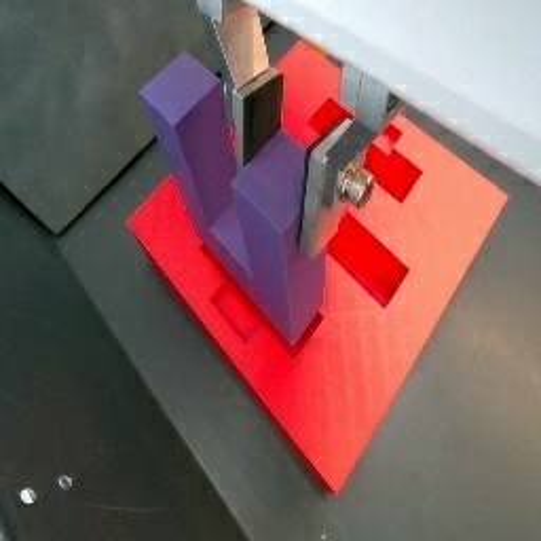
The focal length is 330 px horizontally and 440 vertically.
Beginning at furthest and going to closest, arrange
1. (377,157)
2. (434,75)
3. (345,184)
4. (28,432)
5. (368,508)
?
(377,157), (368,508), (28,432), (345,184), (434,75)

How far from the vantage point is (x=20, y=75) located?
12.25 inches

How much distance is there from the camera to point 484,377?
275 millimetres

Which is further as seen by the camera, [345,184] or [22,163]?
[22,163]

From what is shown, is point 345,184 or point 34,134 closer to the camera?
point 345,184

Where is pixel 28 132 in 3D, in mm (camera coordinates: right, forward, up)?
(-230, 320, 103)

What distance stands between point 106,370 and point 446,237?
0.281m

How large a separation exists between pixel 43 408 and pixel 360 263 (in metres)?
0.251

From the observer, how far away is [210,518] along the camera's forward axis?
9.06 inches

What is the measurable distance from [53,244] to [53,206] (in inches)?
1.16

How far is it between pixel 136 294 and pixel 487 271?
1.090ft

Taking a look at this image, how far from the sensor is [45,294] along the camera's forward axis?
0.267 meters

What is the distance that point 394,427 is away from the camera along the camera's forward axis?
26.6 centimetres

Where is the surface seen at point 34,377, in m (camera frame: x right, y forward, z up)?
(-0.138, 0.197, -0.047)

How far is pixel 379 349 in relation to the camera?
0.771 feet

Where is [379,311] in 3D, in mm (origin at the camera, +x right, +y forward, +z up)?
(85, 245, -22)

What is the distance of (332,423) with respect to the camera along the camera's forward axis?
0.220 metres

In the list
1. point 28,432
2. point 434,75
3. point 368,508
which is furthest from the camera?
point 368,508

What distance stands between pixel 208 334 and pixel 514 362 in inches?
10.18

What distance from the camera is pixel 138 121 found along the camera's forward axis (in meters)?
0.369

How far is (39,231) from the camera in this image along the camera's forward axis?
334 millimetres

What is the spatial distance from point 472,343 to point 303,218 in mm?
232

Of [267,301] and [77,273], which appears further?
[77,273]
